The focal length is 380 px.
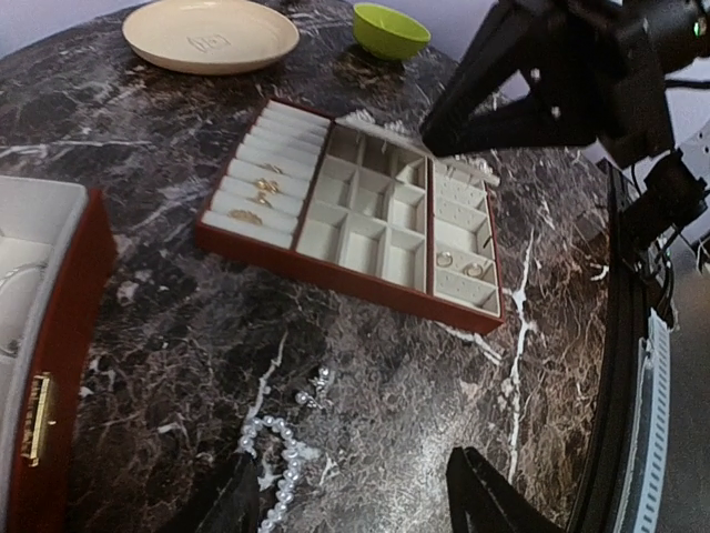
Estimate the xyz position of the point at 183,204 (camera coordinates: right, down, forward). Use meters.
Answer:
(-0.111, -0.043, 0.243)

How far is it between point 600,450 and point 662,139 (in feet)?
0.828

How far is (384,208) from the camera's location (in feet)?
0.918

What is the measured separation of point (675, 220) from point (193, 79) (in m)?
0.589

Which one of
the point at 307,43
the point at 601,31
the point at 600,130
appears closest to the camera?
the point at 601,31

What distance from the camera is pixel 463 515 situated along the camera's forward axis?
63 mm

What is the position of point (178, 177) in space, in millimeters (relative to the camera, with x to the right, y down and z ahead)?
(-122, -66, 254)

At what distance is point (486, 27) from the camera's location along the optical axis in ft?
0.446

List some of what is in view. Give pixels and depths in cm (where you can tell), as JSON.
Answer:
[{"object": "bowl", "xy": [391, 30]}, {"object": "plate", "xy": [211, 32], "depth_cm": 37.3}, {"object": "pearl strand", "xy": [291, 471]}, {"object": "slotted tray", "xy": [334, 270], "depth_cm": 23.0}]

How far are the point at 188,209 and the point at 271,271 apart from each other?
0.074 meters

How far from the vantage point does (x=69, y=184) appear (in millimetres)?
151

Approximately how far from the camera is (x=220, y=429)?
17.7 cm

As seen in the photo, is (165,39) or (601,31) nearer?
(601,31)

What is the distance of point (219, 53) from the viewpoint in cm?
35.1

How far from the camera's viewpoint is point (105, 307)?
0.189 m

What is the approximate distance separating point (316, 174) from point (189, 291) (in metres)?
0.122

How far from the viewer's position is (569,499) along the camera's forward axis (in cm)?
20.8

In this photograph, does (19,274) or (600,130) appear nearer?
(600,130)
